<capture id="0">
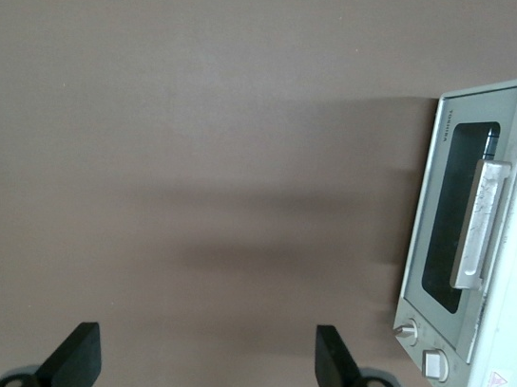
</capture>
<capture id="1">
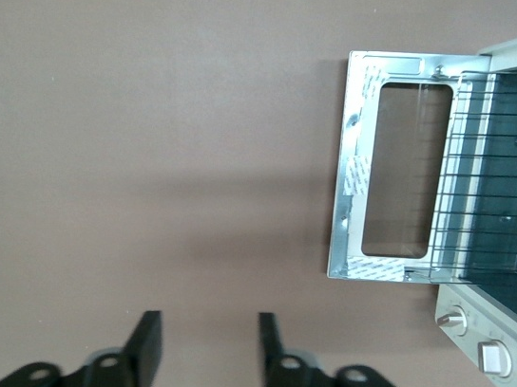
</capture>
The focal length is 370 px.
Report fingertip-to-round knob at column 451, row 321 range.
16.4 inches
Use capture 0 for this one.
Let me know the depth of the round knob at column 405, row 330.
19.7 inches
